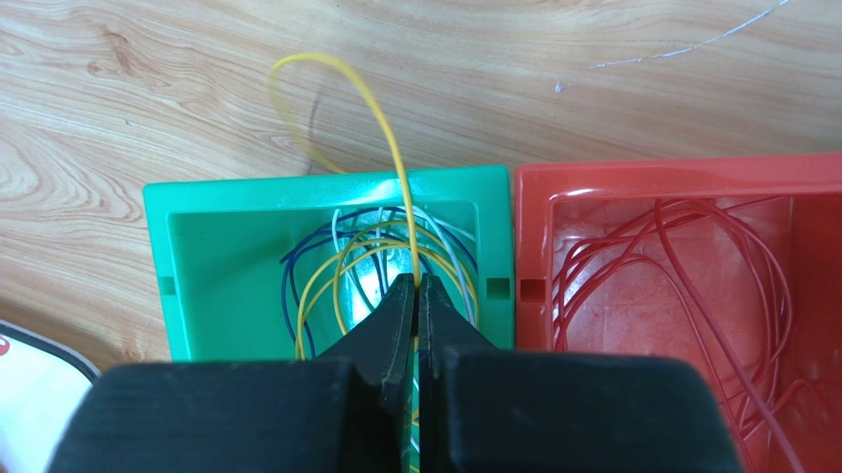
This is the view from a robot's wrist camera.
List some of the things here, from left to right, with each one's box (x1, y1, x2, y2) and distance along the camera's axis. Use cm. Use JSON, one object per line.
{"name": "green plastic bin", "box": [144, 166, 514, 361], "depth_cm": 16.0}
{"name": "red plastic bin", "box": [515, 153, 842, 473], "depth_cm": 11.8}

